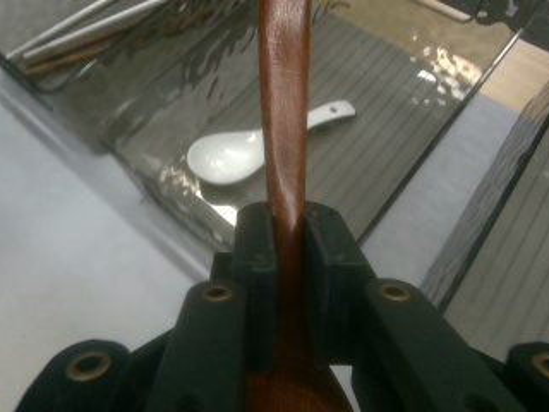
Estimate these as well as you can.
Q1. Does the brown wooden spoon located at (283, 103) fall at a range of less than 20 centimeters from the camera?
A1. yes

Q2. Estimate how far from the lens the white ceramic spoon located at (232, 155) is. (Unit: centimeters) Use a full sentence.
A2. From the lens, the white ceramic spoon located at (232, 155) is about 26.4 centimeters away.

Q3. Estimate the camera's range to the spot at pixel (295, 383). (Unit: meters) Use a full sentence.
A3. The spot at pixel (295, 383) has a depth from the camera of 0.086 meters.

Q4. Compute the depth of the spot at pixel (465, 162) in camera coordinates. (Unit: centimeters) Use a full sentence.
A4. The range from the camera to the spot at pixel (465, 162) is 28.1 centimeters.

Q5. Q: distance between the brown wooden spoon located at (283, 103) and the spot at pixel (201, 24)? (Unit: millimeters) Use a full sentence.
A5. Measured point to point, the brown wooden spoon located at (283, 103) and the spot at pixel (201, 24) are 226 millimeters apart.

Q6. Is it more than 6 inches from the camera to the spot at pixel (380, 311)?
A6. no

